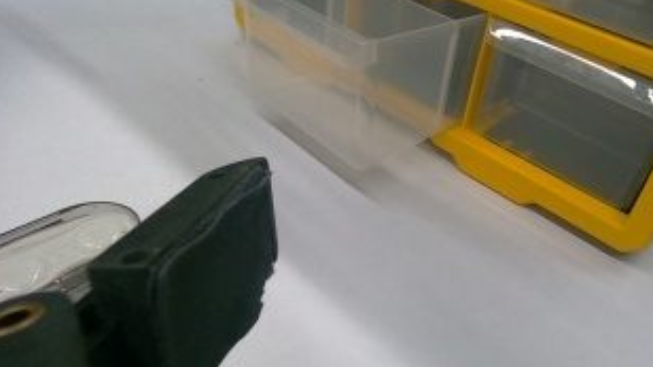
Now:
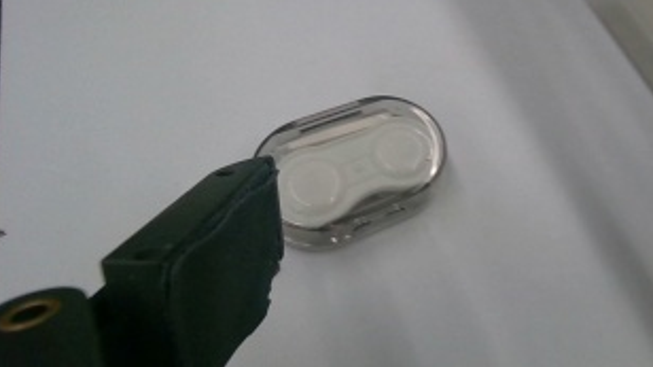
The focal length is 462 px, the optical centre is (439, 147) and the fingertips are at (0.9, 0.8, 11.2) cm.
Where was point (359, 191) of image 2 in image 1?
[62, 267]
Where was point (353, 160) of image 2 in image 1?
[54, 250]
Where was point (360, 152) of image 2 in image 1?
[62, 244]
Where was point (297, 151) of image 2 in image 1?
out of view
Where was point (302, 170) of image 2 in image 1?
[4, 267]
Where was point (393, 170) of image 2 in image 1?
[95, 247]
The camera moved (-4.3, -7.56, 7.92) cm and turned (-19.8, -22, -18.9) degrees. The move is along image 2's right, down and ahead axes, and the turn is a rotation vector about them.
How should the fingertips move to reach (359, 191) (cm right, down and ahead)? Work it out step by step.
Same point in image 1: (62, 267)
Lens distortion: small
With the camera's turn undone = (62, 267) rotated by (19.8, 22, 18.9) degrees = (302, 19)
Parallax in y = 19 − 191 = -172 px
Pixels from centre = 19 − 147 = -128 px
Depth = (focal length × move down − pixels from centre × move ahead) / parallax = (462 × (-7.56) − (-128) × 7.92) / (-172) = (-3492.72 − (-1013.76)) / (-172) = -2478.96 / (-172) = 14.4 cm
Right of the camera = (x − centre x) × depth / focal length = (359 − 439) × 14.4 / 462 = -2.5 cm
Down from the camera = (y − centre y) × depth / focal length = (191 − 147) × 14.4 / 462 = 1.4 cm
Offset = (right, down, depth) − fingertips = (-2.5, 1.4, 14.4) − (0.9, 0.8, 11.2) = (-3.4, 0.6, 3.2) cm
Between the fingers? no
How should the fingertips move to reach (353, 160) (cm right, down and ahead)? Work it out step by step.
Same point in image 1: (54, 250)
Lens distortion: small
With the camera's turn undone = (54, 250) rotated by (19.8, 22, 18.9) degrees = (298, 3)
Parallax in y = 3 − 160 = -157 px
Pixels from centre = 3 − 147 = -144 px
Depth = (focal length × move down − pixels from centre × move ahead) / parallax = (462 × (-7.56) − (-144) × 7.92) / (-157) = (-3492.72 − (-1140.48)) / (-157) = -2352.24 / (-157) = 15.0 cm
Right of the camera = (x − centre x) × depth / focal length = (353 − 439) × 15.0 / 462 = -2.8 cm
Down from the camera = (y − centre y) × depth / focal length = (160 − 147) × 15.0 / 462 = 0.4 cm
Offset = (right, down, depth) − fingertips = (-2.8, 0.4, 15.0) − (0.9, 0.8, 11.2) = (-3.7, -0.4, 3.8) cm
Between the fingers? no
